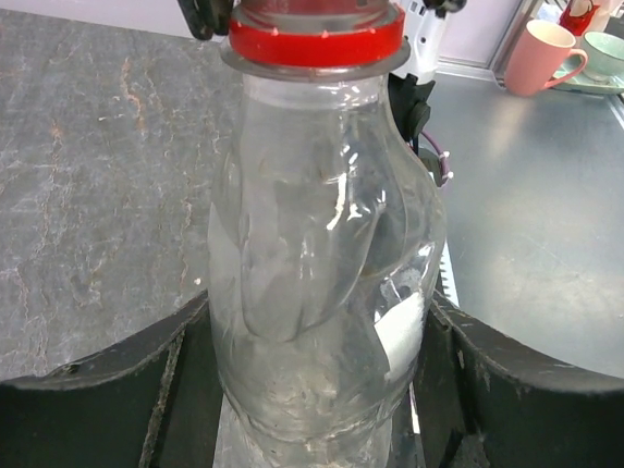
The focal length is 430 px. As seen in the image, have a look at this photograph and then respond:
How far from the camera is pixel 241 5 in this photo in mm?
65

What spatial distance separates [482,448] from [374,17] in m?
0.077

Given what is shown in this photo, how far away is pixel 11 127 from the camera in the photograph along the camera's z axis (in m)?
0.541

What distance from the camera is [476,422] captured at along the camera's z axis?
0.081 metres

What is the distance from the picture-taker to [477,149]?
63.9cm

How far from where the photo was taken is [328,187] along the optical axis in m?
0.078

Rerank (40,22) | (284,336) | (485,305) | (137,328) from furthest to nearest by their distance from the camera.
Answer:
(40,22)
(485,305)
(137,328)
(284,336)

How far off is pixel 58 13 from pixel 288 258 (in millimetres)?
858

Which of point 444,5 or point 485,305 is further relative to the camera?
point 485,305

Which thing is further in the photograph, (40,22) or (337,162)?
(40,22)

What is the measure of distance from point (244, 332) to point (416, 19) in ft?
1.363

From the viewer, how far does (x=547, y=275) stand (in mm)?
509

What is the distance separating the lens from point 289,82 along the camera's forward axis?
0.220 feet

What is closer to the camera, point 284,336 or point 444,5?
point 444,5

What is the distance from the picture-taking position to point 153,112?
1.944 ft

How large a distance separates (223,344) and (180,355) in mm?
12

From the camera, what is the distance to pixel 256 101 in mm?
72

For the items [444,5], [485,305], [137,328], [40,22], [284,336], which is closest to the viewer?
[444,5]

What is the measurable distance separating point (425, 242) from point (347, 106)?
0.036 metres

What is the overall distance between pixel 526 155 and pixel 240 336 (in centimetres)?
67.0

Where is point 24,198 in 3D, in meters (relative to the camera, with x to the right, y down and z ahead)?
(-0.319, -0.039, 0.479)

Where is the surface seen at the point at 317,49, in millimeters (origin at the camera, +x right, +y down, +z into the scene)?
(1, -28, 64)

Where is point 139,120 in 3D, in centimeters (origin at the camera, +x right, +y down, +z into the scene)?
(-23.2, -15.3, 58.0)
